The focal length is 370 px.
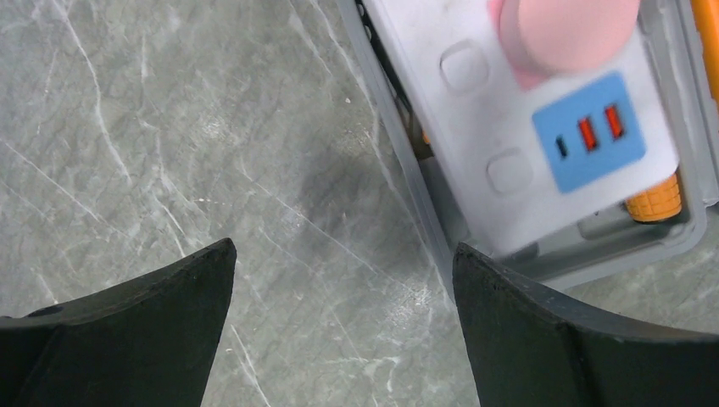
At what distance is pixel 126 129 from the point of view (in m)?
0.207

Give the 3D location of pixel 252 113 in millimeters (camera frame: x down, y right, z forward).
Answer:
(-50, -58, 198)

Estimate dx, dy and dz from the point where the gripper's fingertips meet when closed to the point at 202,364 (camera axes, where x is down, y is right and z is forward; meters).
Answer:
(0.034, -0.044, -0.032)

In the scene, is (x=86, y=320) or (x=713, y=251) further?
(x=713, y=251)

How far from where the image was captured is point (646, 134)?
0.130 metres

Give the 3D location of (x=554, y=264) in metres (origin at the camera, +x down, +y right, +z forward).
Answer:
(0.032, 0.105, 0.195)

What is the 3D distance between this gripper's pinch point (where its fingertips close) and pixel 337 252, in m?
0.061

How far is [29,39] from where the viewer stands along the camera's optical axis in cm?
20.2

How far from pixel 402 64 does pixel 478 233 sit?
0.233ft

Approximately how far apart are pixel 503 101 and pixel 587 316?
0.078m

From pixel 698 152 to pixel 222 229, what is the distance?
25.4 centimetres

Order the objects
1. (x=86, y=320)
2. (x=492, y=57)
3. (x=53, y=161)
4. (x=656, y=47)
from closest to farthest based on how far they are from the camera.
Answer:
1. (x=86, y=320)
2. (x=492, y=57)
3. (x=656, y=47)
4. (x=53, y=161)

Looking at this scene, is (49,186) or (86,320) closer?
(86,320)

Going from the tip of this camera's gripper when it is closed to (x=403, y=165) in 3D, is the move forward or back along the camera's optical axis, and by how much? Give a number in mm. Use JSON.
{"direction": "forward", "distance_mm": 42}

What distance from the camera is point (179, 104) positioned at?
201 millimetres

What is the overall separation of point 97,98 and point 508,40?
0.707 feet

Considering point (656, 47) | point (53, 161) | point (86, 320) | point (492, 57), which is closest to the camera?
point (86, 320)

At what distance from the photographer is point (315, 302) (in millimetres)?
217

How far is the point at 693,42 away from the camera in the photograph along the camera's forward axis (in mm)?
170

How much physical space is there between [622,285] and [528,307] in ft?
0.509

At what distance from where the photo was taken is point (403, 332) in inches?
8.48

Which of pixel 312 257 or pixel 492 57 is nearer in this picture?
pixel 492 57

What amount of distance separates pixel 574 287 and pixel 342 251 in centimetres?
12.9

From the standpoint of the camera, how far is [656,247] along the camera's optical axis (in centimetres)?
17.2

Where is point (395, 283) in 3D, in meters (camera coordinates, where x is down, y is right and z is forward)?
(0.045, 0.021, 0.210)

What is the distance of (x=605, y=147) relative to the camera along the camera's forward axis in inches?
5.13

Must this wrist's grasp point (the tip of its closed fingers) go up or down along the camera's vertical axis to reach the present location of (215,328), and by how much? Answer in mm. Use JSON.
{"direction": "down", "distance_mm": 26}
